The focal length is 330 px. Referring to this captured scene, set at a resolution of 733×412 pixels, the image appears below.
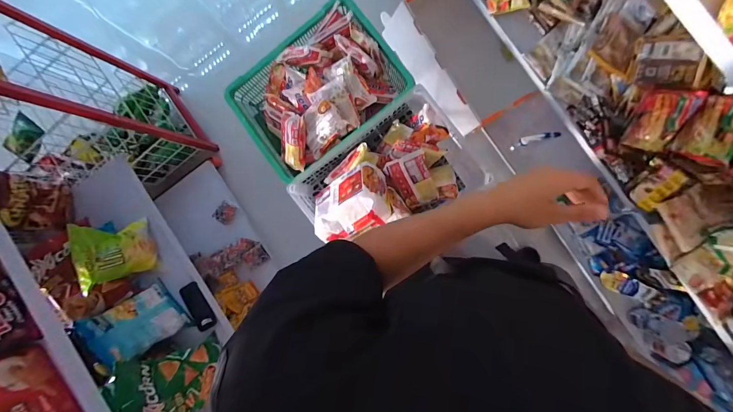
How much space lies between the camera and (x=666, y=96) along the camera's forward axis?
2.212 feet

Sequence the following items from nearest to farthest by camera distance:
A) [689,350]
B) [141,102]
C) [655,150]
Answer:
1. [655,150]
2. [689,350]
3. [141,102]

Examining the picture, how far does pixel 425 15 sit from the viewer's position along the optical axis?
4.098ft

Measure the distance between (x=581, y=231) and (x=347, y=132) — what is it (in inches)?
35.30

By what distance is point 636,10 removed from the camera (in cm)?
72.3

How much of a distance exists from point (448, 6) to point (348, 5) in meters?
0.558

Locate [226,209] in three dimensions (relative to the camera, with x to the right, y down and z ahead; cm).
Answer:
(-56.9, 1.3, 132.9)

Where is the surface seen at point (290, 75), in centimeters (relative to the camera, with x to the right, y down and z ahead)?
(-21.4, -36.5, 91.6)

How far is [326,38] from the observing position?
2.904ft

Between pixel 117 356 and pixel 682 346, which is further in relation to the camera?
pixel 682 346

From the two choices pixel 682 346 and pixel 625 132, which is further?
pixel 682 346

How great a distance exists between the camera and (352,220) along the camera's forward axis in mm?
777

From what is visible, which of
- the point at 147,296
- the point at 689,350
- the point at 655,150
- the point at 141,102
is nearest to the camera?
the point at 655,150

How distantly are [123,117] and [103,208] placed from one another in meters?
0.305

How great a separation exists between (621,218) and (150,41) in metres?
2.852

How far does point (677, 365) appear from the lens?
3.358 ft

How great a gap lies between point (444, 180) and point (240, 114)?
1.957 ft

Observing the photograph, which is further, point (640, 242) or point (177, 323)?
point (640, 242)

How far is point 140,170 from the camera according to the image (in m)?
1.255

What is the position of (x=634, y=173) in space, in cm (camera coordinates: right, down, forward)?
(62.4, -7.6, 76.1)

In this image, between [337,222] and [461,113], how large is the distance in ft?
1.962

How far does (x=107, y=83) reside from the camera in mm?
1127

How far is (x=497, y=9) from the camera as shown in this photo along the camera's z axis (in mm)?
803
